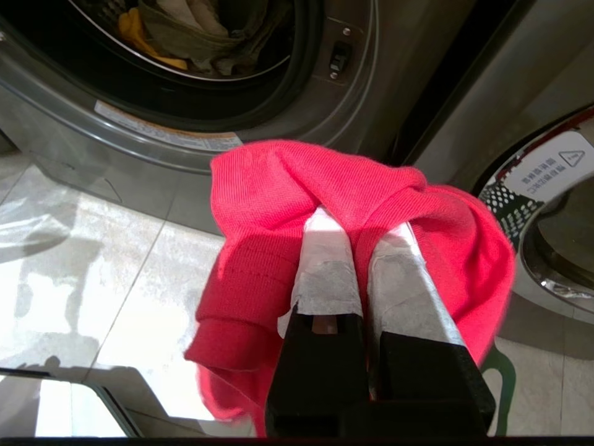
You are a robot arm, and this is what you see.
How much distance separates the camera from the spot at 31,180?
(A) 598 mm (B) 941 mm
B
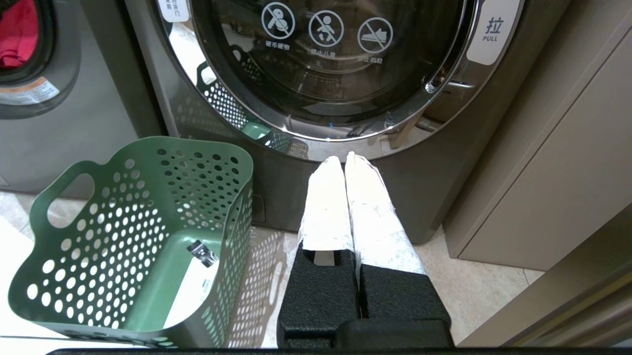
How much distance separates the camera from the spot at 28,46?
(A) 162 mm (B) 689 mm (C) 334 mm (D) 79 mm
B
